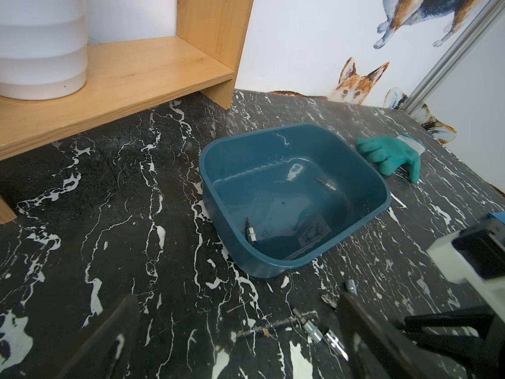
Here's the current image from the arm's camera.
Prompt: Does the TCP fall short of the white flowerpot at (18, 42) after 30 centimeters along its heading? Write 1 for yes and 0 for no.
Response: 0

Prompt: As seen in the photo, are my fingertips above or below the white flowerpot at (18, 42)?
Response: below

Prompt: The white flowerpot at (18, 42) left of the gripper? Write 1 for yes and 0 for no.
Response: 1

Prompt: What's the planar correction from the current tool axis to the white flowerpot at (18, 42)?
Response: left: 17.8 centimeters, up: 10.7 centimeters

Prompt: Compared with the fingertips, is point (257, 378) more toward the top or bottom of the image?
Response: bottom

